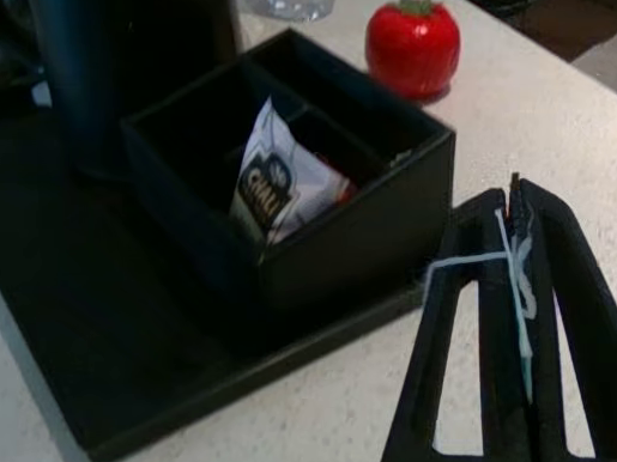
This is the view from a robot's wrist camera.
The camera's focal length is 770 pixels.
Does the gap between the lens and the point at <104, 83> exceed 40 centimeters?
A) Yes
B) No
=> A) Yes
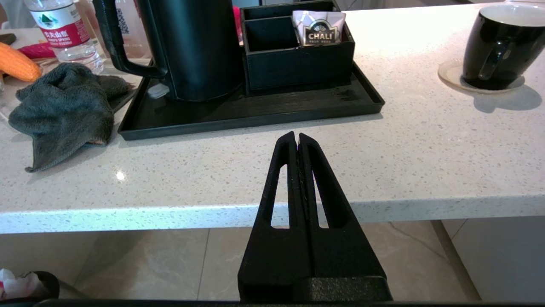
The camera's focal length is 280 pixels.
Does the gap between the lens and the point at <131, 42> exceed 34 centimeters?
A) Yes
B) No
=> A) Yes
